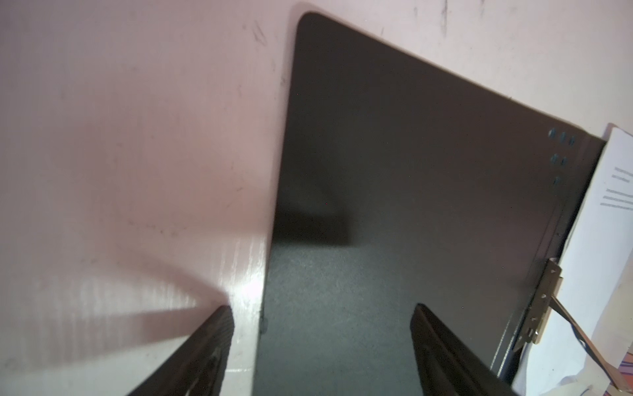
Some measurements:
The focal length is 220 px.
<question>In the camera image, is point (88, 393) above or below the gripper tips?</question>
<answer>Below.</answer>
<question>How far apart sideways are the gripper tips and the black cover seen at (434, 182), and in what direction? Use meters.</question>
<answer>Right 0.066 meters.</answer>
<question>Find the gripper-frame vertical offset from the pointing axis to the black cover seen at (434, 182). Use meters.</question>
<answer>Up 0.038 meters.</answer>
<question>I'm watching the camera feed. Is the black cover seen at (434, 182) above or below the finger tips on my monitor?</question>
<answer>Above.</answer>
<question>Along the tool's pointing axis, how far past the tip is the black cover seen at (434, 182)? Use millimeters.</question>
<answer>About 51 millimeters.</answer>
